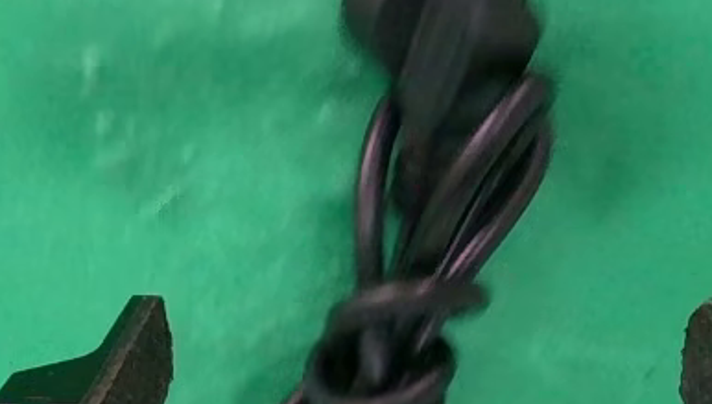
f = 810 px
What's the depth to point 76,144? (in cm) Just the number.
17.8
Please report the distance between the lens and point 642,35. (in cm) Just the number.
17.2
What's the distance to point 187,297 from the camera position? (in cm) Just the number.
18.7
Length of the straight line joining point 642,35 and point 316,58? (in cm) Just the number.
6.9
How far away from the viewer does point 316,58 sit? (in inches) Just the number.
6.8
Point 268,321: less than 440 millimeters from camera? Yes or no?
Yes.
